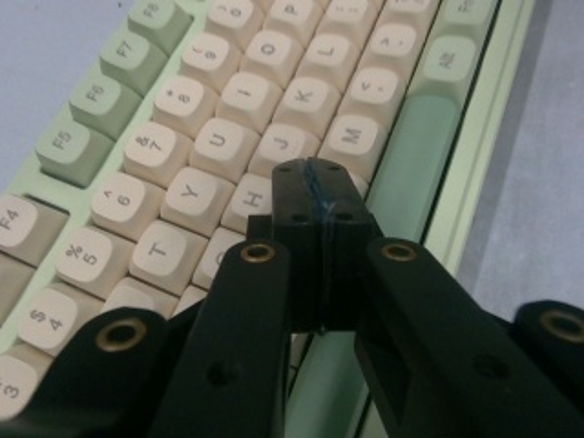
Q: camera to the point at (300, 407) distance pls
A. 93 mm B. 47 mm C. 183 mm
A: A
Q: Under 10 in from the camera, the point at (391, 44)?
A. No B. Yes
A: B
